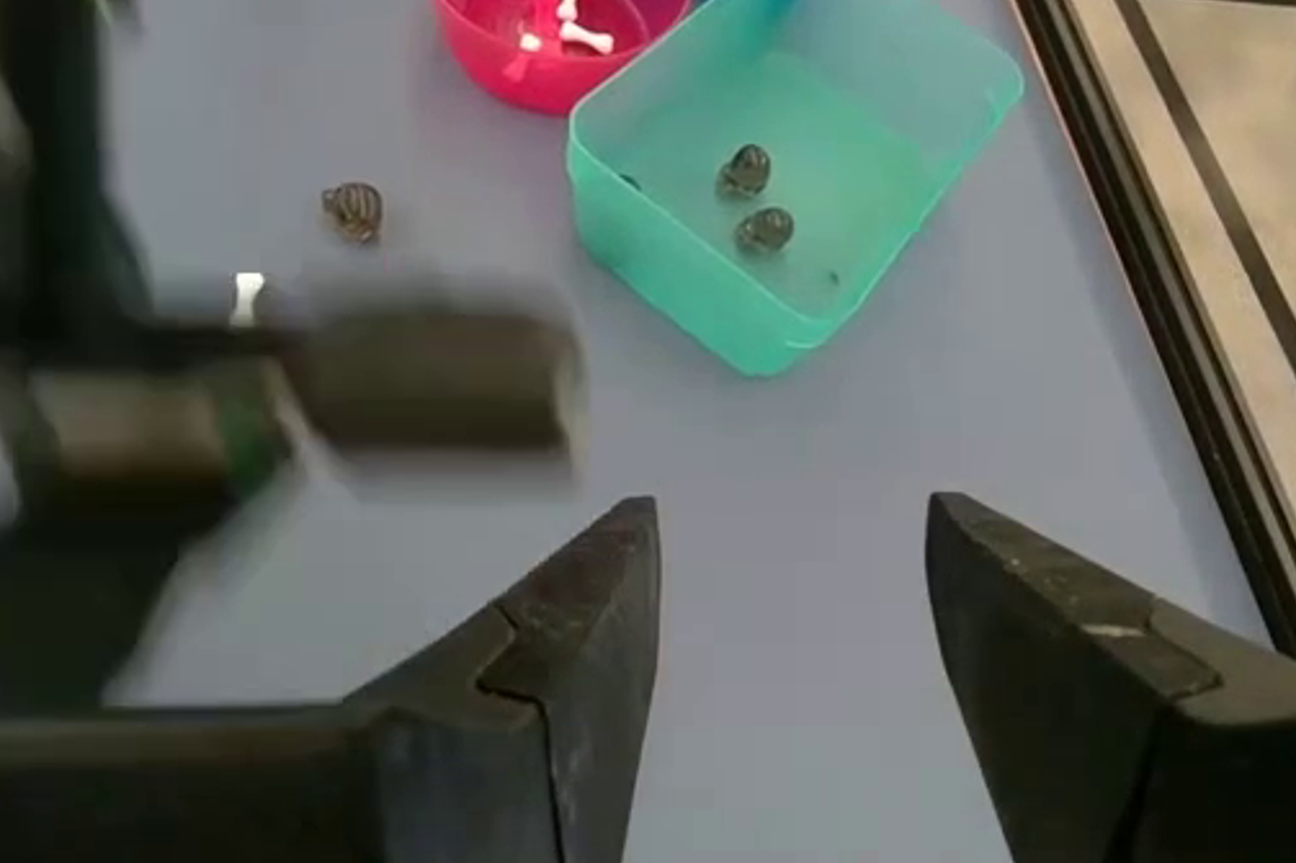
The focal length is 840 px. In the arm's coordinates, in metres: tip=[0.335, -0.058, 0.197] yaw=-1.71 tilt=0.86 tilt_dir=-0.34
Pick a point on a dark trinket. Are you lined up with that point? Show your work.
Dark trinket: at (354, 207)
Going straight down, the gripper lands at: (610, 722)
Offset right in the image ≈ -0.113 m
Offset up in the image ≈ 0.183 m
Image right, in the arm's axes = (cos(yaw), sin(yaw)) = (cos(-1.71), sin(-1.71)) = (-0.139, -0.990)
Image up, in the arm's axes = (-sin(yaw), cos(yaw)) = (0.990, -0.139)
Move = offset right × image right + offset up × image up = -0.113 × (-0.139, -0.990) + 0.183 × (0.990, -0.139) = (0.197, 0.086) m
New position = tip + move = (0.335, -0.058) + (0.197, 0.086) = (0.532, 0.028) m
Distance to move = √(0.197² + 0.086²) = 0.215 m
Lined up (within 0.02 m)? 0.215 ≥ 0.02, so no
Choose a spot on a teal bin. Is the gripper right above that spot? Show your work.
Teal bin: at (789, 163)
Going straight down, the gripper lands at: (610, 722)
Offset right in the image ≈ 0.069 m
Offset up in the image ≈ 0.254 m
Image right, in the arm's axes = (cos(yaw), sin(yaw)) = (cos(-1.71), sin(-1.71)) = (-0.139, -0.990)
Image up, in the arm's axes = (-sin(yaw), cos(yaw)) = (0.990, -0.139)
Move = offset right × image right + offset up × image up = 0.069 × (-0.139, -0.990) + 0.254 × (0.990, -0.139) = (0.242, -0.104) m
New position = tip + move = (0.335, -0.058) + (0.242, -0.104) = (0.577, -0.162) m
Distance to move = √(0.242² + (-0.104)²) = 0.263 m
Lined up (within 0.02 m)? 0.263 ≥ 0.02, so no
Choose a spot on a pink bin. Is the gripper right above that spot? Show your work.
Pink bin: at (555, 6)
Going straight down, the gripper lands at: (610, 722)
Offset right in the image ≈ -0.049 m
Offset up in the image ≈ 0.320 m
Image right, in the arm's axes = (cos(yaw), sin(yaw)) = (cos(-1.71), sin(-1.71)) = (-0.139, -0.990)
Image up, in the arm's axes = (-sin(yaw), cos(yaw)) = (0.990, -0.139)
Move = offset right × image right + offset up × image up = -0.049 × (-0.139, -0.990) + 0.320 × (0.990, -0.139) = (0.324, 0.004) m
New position = tip + move = (0.335, -0.058) + (0.324, 0.004) = (0.659, -0.054) m
Distance to move = √(0.324² + 0.004²) = 0.324 m
Lined up (within 0.02 m)? 0.324 ≥ 0.02, so no
